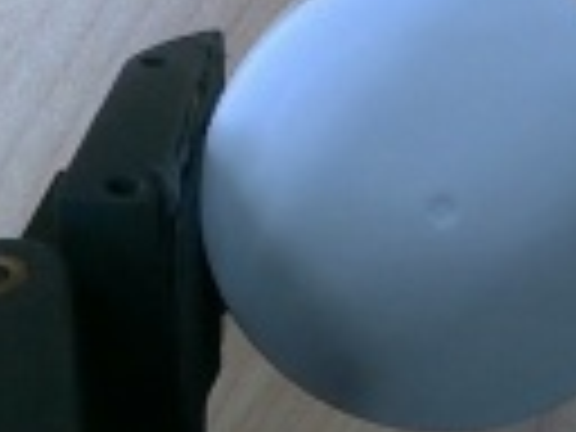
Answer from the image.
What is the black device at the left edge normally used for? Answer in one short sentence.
It is used to grip and hold objects.
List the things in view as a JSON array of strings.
["black gripper jaw", "round bluish-grey object", "light wood-grain surface"]
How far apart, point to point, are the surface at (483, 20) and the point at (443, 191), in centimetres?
1.4
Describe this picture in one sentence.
A dark gripper jaw at the left is right beside a smooth, round, bluish-grey object on a light wood-grain surface.
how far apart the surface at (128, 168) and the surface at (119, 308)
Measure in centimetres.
1.1
